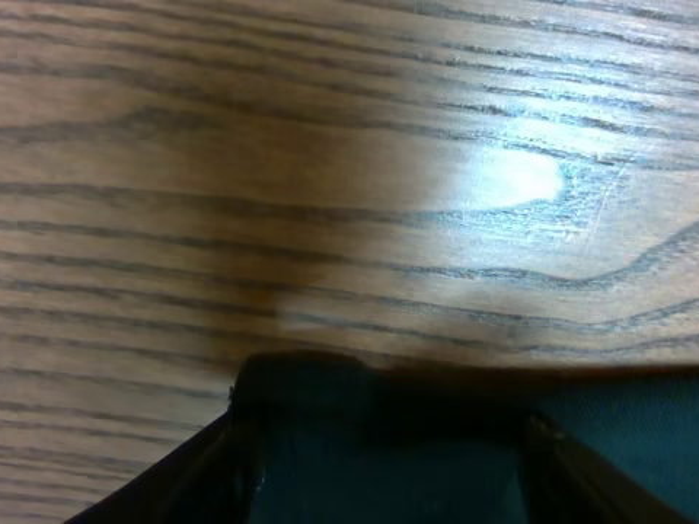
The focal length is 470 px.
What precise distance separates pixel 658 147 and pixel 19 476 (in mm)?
164

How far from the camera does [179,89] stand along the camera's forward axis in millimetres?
97

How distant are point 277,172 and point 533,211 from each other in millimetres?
54

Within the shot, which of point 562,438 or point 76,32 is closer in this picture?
point 562,438

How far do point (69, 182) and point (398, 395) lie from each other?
0.08m

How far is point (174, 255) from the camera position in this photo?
0.10 meters

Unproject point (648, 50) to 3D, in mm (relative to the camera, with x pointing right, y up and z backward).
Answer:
(59, 42, -88)

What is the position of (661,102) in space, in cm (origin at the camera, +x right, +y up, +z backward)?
(6.3, 3.2, -9.0)

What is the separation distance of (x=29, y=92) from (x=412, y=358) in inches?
3.80

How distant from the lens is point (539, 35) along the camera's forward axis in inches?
3.51

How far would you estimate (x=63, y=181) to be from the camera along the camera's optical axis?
4.08 inches

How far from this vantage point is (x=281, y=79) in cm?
9.5

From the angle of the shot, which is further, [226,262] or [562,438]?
[226,262]

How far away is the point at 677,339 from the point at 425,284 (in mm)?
59

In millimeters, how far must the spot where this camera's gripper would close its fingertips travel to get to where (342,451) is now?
22

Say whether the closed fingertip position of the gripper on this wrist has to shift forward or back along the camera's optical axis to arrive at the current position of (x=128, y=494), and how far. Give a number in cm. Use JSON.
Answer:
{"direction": "back", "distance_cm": 3.3}

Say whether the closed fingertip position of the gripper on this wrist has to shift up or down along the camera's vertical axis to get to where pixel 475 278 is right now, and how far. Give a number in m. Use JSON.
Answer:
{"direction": "up", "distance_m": 0.030}

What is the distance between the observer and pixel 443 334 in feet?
0.34

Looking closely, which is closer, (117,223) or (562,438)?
(562,438)

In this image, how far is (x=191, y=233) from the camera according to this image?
0.10m

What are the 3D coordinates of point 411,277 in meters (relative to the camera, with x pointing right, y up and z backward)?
(0.014, -0.003, -0.102)

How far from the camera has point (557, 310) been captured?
0.331 ft

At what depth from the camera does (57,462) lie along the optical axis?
11.8 centimetres

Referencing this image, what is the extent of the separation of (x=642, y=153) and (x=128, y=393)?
12.5cm

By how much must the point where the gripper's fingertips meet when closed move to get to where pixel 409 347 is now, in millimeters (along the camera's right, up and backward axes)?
(6, 15, -10)
